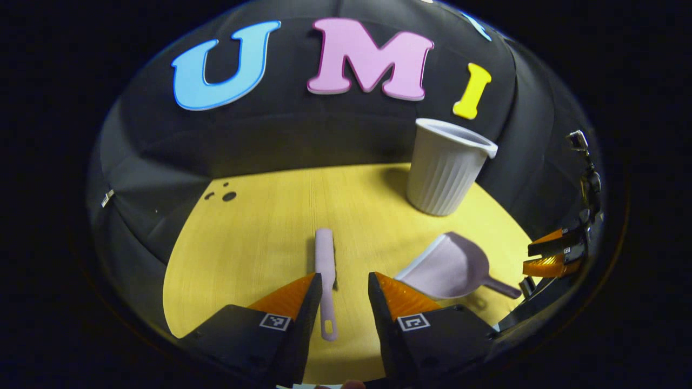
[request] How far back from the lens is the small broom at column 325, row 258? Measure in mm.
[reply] 283 millimeters
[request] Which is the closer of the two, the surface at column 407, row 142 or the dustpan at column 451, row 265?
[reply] The dustpan at column 451, row 265
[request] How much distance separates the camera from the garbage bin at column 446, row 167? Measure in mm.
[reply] 340 millimeters
